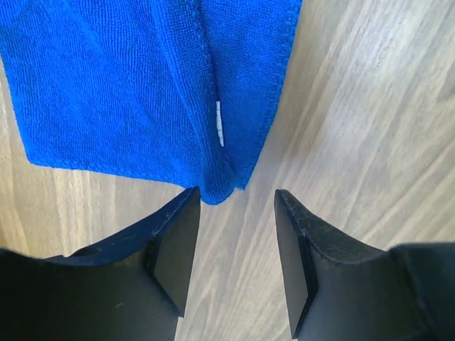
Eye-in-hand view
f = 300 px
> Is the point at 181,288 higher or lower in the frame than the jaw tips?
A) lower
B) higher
A)
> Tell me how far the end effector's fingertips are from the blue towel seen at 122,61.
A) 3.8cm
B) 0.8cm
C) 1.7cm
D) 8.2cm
D)
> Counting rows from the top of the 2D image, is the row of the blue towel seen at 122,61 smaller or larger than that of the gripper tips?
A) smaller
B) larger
A)
